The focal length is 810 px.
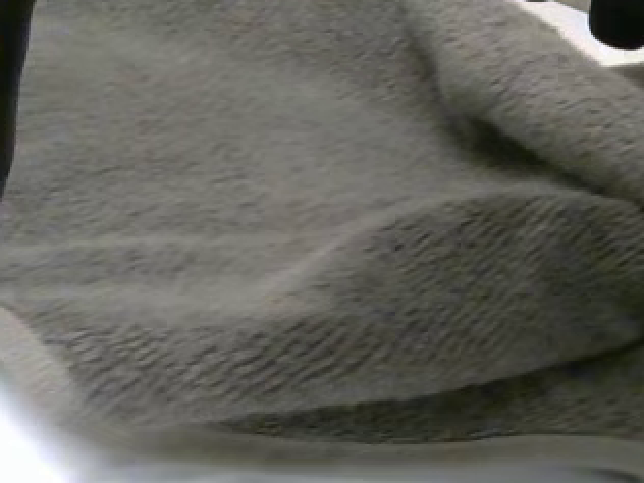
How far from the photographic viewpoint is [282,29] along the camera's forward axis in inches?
12.87

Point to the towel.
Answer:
(357, 243)

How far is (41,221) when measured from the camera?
0.233 meters

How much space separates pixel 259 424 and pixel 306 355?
0.86 inches

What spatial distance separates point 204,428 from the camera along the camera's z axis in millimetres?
178

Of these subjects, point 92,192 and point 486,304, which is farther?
point 92,192

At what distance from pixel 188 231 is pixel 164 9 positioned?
0.149 m

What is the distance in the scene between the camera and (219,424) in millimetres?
178

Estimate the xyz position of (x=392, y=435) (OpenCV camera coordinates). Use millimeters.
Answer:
(16, 43, 178)

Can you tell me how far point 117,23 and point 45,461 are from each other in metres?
0.226

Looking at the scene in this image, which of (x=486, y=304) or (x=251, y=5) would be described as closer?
(x=486, y=304)

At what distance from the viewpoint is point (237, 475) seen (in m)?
0.171

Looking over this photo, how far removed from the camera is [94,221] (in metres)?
0.235

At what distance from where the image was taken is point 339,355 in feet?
0.562

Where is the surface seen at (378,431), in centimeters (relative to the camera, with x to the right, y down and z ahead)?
(1.3, 4.2, 17.9)

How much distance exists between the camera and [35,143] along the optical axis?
10.51 inches
